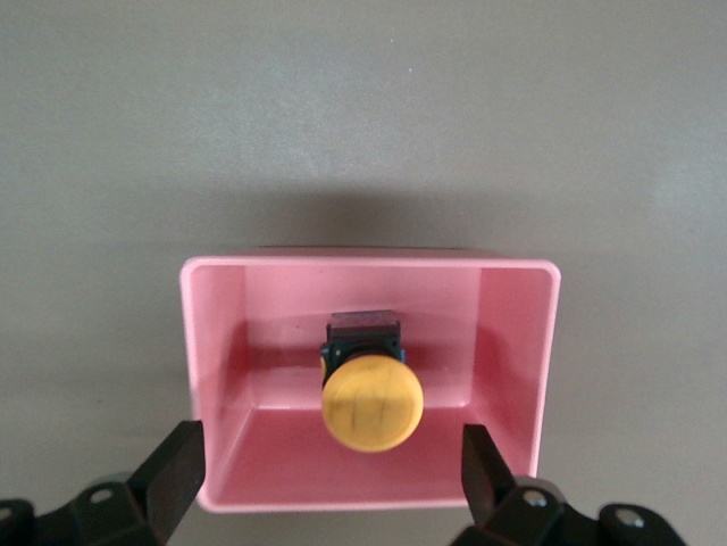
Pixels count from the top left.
Does the yellow cap measure less than 0.09 m from side to side?

Yes

In terms of depth, which comes first from the camera: the pink tray or the yellow cap?

The yellow cap

